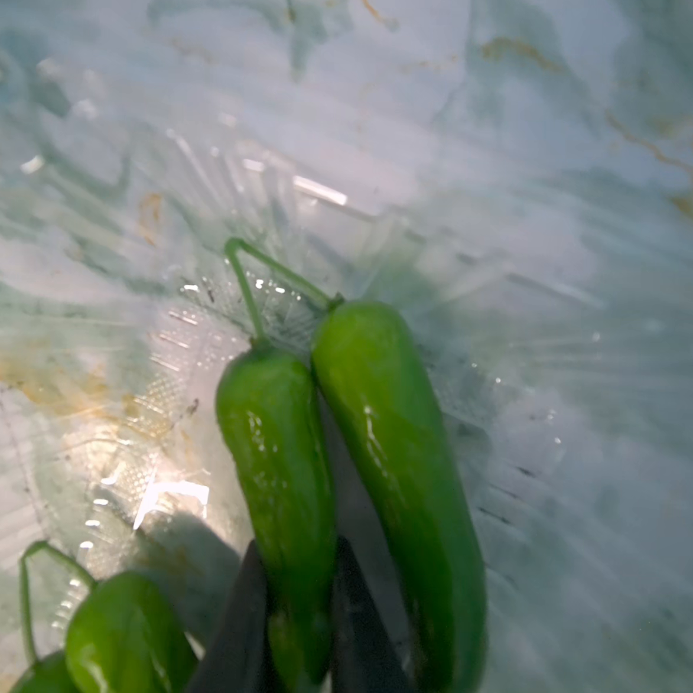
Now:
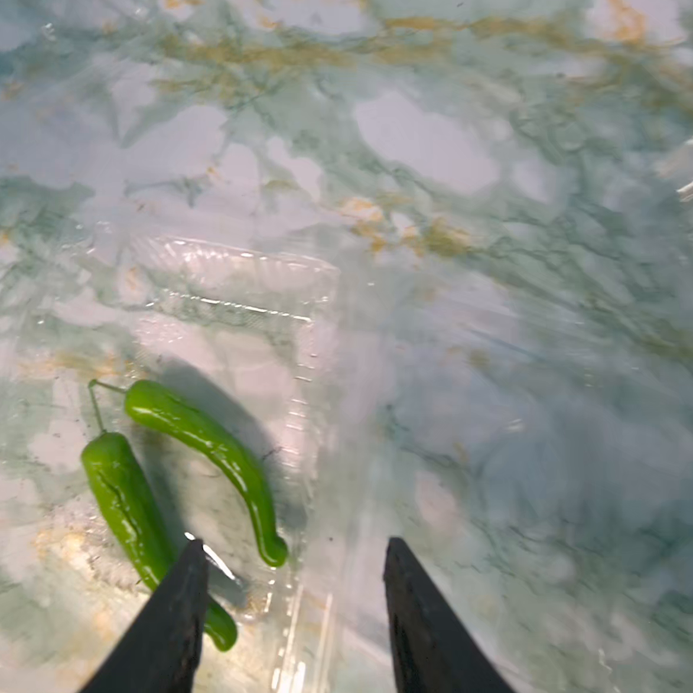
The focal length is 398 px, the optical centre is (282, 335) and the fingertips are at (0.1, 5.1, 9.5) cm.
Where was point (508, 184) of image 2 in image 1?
out of view
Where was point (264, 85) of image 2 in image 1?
out of view
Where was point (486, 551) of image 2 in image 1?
out of view
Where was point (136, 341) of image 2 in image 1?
[153, 358]
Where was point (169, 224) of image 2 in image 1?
[243, 108]
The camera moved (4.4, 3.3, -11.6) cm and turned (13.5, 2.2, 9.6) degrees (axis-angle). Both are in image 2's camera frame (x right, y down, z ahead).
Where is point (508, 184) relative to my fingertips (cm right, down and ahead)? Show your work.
Same point in image 1: out of view, so can't triangulate
Depth by eye ≈ 21.3 cm
Right of the camera ≈ 12.0 cm
Down from the camera ≈ -7.6 cm
From the fingertips = (right, down, depth) − fingertips = (12.0, -7.6, 21.3) − (0.1, 5.1, 9.5) = (11.9, -12.7, 11.8) cm
Between the fingers? no
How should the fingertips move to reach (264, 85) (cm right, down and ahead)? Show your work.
Same point in image 1: out of view, so can't triangulate
Depth by eye ≈ 23.8 cm
Right of the camera ≈ -1.1 cm
Down from the camera ≈ -14.0 cm
From the fingertips = (right, down, depth) − fingertips = (-1.1, -14.0, 23.8) − (0.1, 5.1, 9.5) = (-1.2, -19.1, 14.3) cm
Between the fingers? no
